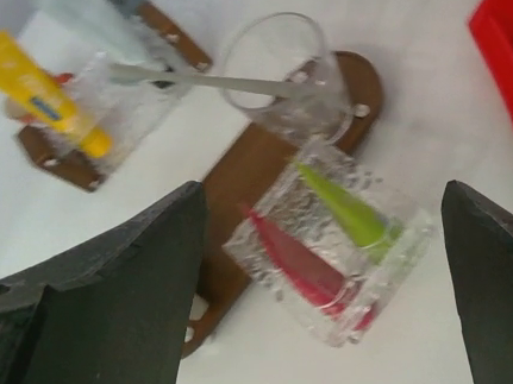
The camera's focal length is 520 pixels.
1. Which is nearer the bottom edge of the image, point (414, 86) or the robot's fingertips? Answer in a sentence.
The robot's fingertips are closer to the bottom edge than point (414, 86).
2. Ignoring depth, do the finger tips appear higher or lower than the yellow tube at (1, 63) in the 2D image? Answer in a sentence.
In the 2D image, the finger tips appear lower than the yellow tube at (1, 63).
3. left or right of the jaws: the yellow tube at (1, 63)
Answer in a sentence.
To grasp the yellow tube at (1, 63), the jaws have to slide left.
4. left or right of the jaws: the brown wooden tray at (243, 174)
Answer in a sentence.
To grasp the brown wooden tray at (243, 174), the jaws have to slide left.
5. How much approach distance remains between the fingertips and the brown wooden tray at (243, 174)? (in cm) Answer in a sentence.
The along-axis distance from the fingertips to the brown wooden tray at (243, 174) works out to 16.9 cm.
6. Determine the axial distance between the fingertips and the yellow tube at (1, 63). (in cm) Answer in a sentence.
The forward distance from the fingertips along the approach axis to the yellow tube at (1, 63) is 24.8 cm.
